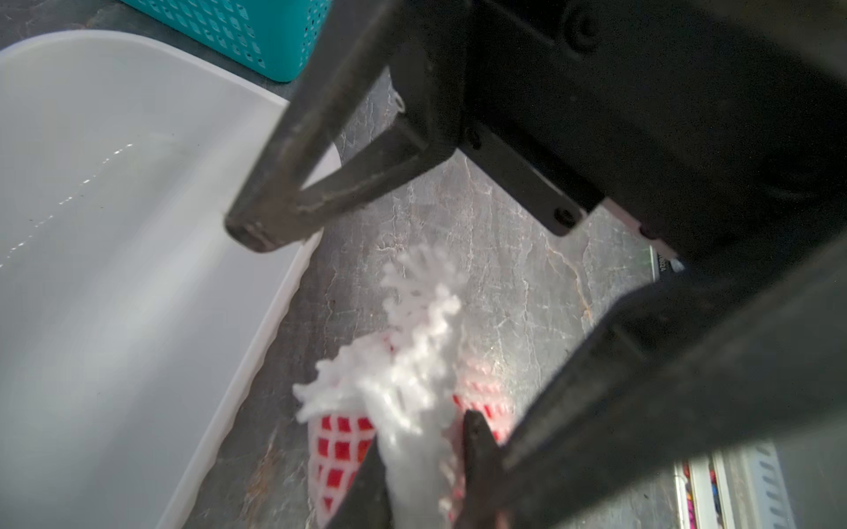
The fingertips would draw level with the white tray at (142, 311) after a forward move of 3.0 inches.
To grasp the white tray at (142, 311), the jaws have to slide left.
